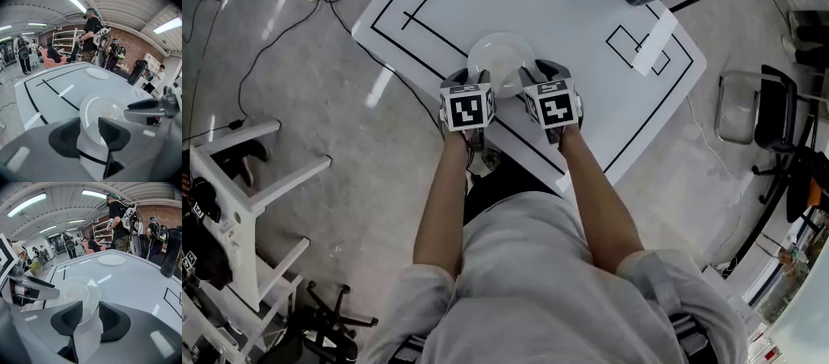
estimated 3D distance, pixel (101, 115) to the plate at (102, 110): 1.3 cm.
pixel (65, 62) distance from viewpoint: 149.9 cm.
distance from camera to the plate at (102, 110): 12.7 cm.
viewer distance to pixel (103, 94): 14.7 cm.
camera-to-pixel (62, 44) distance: 249.3 cm.
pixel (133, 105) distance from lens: 13.9 cm.
